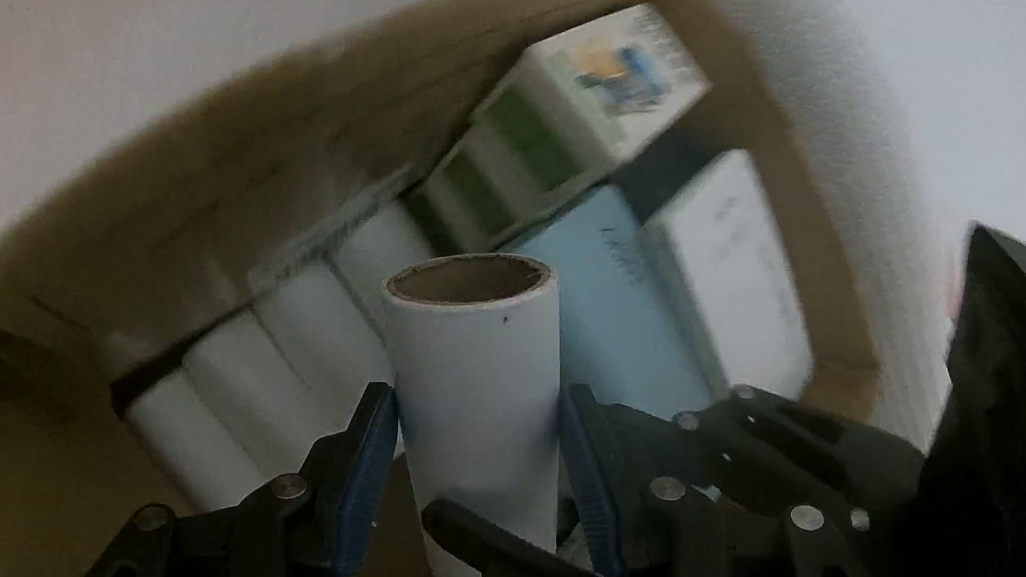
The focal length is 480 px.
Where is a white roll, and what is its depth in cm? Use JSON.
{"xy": [475, 322], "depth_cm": 10.3}
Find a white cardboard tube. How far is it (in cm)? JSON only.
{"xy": [236, 369], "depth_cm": 18.8}
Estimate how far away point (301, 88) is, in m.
0.10
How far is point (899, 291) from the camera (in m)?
0.18
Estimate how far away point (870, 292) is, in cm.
19.2
